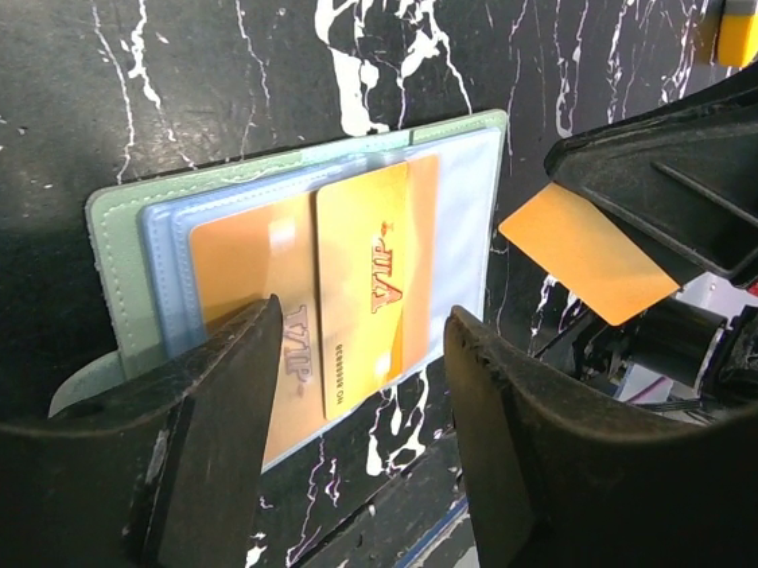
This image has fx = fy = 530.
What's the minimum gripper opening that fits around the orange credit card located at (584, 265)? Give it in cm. Around 3.5 centimetres, I'd say.
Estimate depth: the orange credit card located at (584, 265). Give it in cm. 23.1 centimetres or so.
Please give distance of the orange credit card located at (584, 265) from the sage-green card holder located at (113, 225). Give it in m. approx 0.189 metres
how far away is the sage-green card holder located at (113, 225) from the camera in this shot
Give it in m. 0.122 metres.
